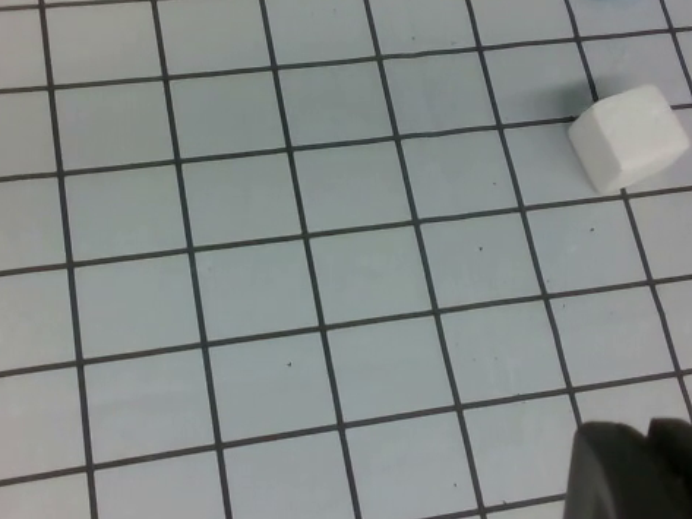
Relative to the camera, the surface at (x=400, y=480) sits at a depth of 15.4 in.
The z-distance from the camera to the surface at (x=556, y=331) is 17.0 in.
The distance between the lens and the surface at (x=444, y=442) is 15.8 in.
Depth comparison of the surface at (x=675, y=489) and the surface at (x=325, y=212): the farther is the surface at (x=325, y=212).
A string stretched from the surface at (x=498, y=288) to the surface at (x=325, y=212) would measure 3.6 in.
